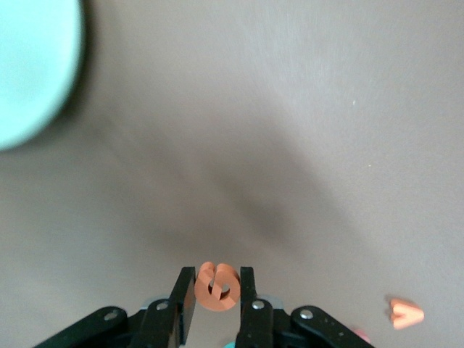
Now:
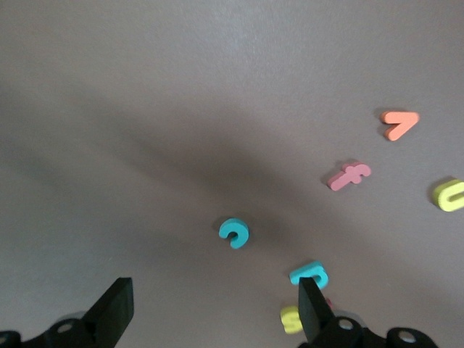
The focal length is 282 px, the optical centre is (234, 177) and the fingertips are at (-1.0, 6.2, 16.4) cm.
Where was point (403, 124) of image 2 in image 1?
[408, 318]
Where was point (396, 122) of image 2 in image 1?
[402, 313]
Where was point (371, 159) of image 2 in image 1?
[375, 333]
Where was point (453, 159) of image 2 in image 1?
out of view
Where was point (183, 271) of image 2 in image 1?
out of view
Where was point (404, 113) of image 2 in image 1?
[411, 308]
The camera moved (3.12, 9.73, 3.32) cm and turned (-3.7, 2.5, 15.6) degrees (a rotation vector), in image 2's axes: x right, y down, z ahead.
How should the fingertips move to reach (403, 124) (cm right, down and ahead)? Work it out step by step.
Same point in image 1: (408, 318)
Lens distortion: small
Corrected for the turn = (408, 318) rotated by (3.7, -2.5, -15.6) degrees = (415, 246)
Disparity in y = 246 - 124 = 122 px
Pixels from centre = 246 - 177 = 69 px
Depth = (focal length * move down - pixels from centre * move ahead) / disparity = (282 * 9.73 - 69 * 3.32) / 122 = (2743.86 - 229.08) / 122 = 2514.78 / 122 = 20.6 cm
Right of the camera ~ 12.5 cm
Down from the camera ~ -3.9 cm
Offset = (right, down, depth) - fingertips = (12.5, -3.9, 20.6) - (-1.0, 6.2, 16.4) = (13.5, -10.1, 4.2) cm
If I closed now, would that point be between the fingertips? no
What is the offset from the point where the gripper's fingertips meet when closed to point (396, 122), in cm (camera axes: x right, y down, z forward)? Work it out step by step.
Same point in image 1: (402, 313)
Lens distortion: small
Corrected for the turn = (402, 313) rotated by (3.7, -2.5, -15.6) degrees = (408, 243)
Disparity in y = 243 - 122 = 121 px
Pixels from centre = 243 - 177 = 66 px
Depth = (focal length * move down - pixels from centre * move ahead) / disparity = (282 * 9.73 - 66 * 3.32) / 121 = (2743.86 - 219.12) / 121 = 2524.74 / 121 = 20.9 cm
Right of the camera ~ 12.2 cm
Down from the camera ~ -4.0 cm
Offset = (right, down, depth) - fingertips = (12.2, -4.0, 20.9) - (-1.0, 6.2, 16.4) = (13.2, -10.2, 4.5) cm
If I closed now, would that point be between the fingertips? no
